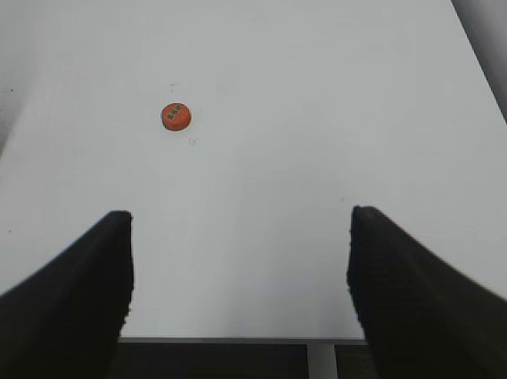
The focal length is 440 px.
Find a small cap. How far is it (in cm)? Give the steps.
Position in the image: (176, 116)
Endpoints: (161, 116), (191, 116)
Size in pixels = 191 - 161 = 30 px
Actual size ~ 2.8 cm
Distance from the camera = focal length * actual size / size in pixels = 440 * 2.8 / 30 = 41.1 cm
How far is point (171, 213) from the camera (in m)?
0.377
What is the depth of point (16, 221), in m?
0.379
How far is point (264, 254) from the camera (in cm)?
35.4
